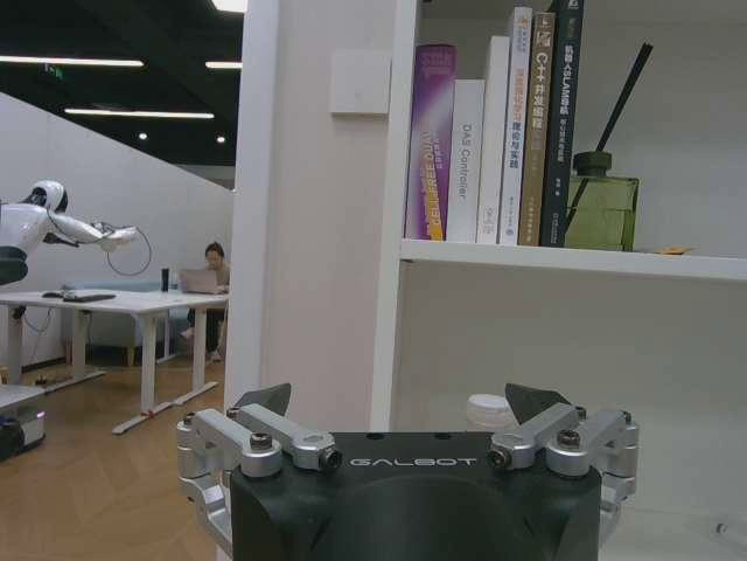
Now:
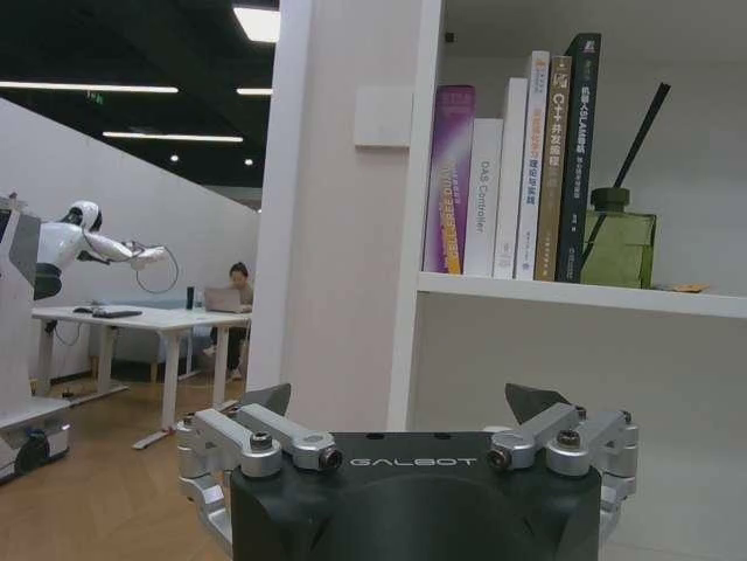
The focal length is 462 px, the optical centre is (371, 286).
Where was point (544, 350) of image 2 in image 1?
[526, 318]
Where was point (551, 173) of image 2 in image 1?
[534, 136]
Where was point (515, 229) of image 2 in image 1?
[498, 194]
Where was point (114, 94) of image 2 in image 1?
[75, 67]
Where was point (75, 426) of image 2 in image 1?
[50, 413]
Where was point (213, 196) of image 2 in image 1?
[184, 175]
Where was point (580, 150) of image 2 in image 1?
[564, 111]
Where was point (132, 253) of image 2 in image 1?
[102, 234]
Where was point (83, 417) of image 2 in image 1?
[58, 404]
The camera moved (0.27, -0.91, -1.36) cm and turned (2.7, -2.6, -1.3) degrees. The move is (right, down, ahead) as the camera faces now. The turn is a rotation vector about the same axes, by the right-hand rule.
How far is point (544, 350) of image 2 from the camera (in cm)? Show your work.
In image 1: (526, 318)
Lens distortion: small
Corrected for the turn = (526, 318) rotated by (-2.7, 2.6, 1.3) degrees = (549, 345)
Shift in x = 549 - 544 = 5 px, too small to triangulate
Depth ~ 64.0 cm
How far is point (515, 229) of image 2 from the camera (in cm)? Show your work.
In image 1: (498, 194)
Lens distortion: small
Corrected for the turn = (498, 194) rotated by (-2.7, 2.6, 1.3) degrees = (522, 218)
Shift in y = 218 - 229 = -11 px
Pixels from centre = 218 - 286 = -68 px
Depth = (focal length * move down - pixels from centre * move ahead) / shift = (462 * (-0.91) - (-68) * (-1.36)) / (-11) = (-420.42 - 92.48) / (-11) = -512.9 / (-11) = 46.6 cm
